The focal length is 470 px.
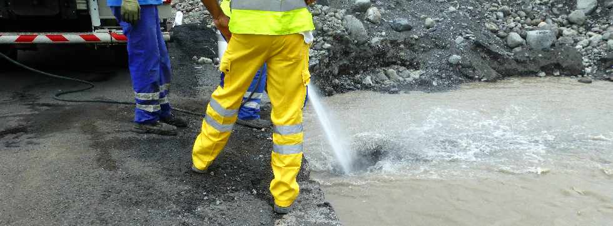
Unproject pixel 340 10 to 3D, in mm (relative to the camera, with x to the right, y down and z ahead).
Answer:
(546, -1647, 7566)

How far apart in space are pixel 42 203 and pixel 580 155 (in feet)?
14.8

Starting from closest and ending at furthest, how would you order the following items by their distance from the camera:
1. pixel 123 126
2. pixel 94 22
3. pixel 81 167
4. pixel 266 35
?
pixel 266 35, pixel 81 167, pixel 123 126, pixel 94 22

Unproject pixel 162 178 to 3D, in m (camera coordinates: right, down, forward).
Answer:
(-0.95, 0.43, 3.11)

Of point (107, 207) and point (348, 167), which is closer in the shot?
point (107, 207)

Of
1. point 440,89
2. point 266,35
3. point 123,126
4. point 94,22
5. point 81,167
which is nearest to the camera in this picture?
point 266,35

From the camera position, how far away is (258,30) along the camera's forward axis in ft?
8.54

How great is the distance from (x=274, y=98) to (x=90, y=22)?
3.73 meters

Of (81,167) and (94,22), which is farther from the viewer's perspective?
(94,22)

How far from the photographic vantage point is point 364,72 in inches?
259

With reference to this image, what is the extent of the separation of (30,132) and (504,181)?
396 centimetres

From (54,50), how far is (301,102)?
5938 mm

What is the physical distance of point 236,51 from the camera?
108 inches

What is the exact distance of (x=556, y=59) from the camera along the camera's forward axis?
7016mm

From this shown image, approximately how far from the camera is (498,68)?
6949mm

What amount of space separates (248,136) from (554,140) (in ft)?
10.4

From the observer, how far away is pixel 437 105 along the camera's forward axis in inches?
228

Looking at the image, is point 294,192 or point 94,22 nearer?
point 294,192

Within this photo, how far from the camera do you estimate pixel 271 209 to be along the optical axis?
9.38 ft

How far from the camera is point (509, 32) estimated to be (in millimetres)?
7535

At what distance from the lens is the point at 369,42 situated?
6812mm

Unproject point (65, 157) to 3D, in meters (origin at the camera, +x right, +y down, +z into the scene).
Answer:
(-1.70, 0.32, 3.35)

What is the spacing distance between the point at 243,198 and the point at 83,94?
299 centimetres
